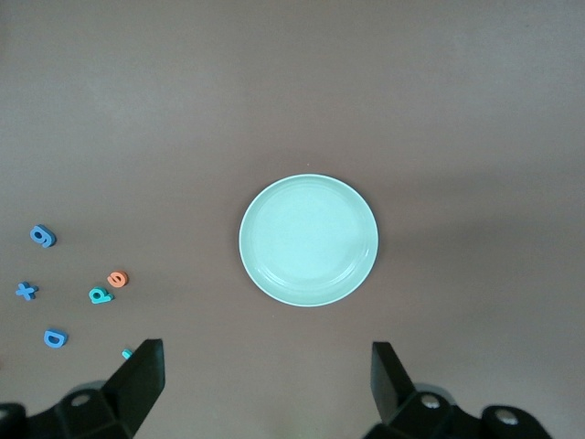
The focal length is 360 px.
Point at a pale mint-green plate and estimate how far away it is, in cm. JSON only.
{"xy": [307, 230], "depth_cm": 52.2}
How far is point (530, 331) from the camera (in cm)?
56.4
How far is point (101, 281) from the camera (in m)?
0.551
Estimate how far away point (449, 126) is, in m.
0.483
